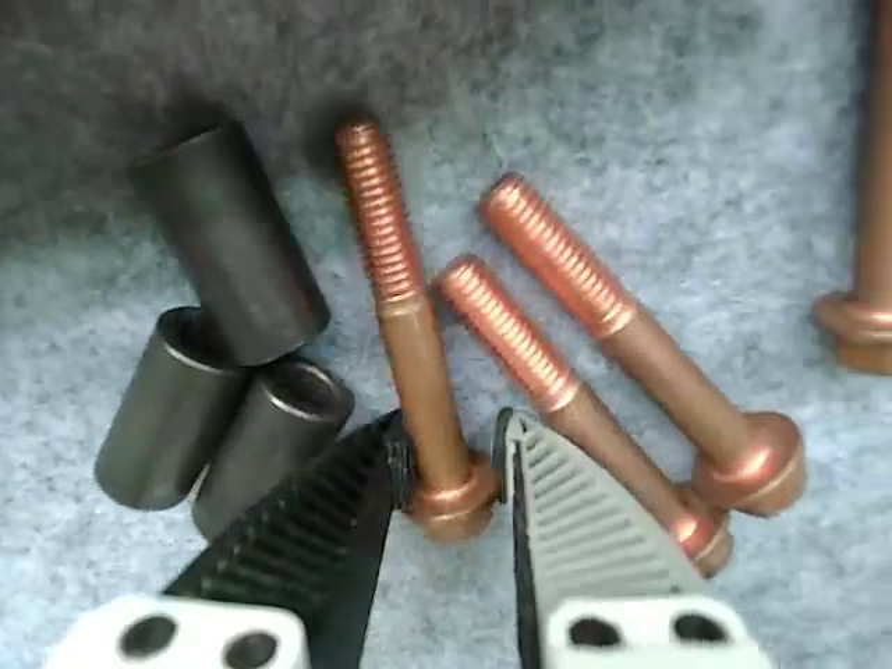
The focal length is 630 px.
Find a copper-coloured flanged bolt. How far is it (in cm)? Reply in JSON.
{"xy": [750, 463], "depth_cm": 10.1}
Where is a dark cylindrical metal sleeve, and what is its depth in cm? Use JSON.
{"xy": [205, 187], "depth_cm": 8.0}
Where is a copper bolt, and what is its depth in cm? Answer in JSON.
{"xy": [453, 501], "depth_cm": 11.0}
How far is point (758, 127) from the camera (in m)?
0.084
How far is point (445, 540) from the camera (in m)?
0.112
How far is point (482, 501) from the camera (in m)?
0.110
